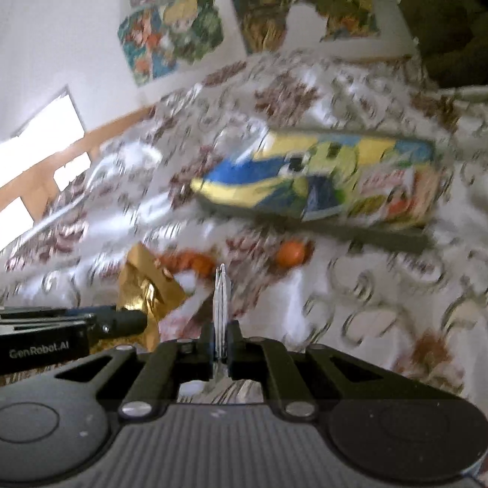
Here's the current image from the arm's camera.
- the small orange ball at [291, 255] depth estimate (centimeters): 30.5
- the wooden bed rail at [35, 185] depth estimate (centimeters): 57.3
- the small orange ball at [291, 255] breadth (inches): 1.4
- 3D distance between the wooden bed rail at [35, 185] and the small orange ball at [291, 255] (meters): 0.635
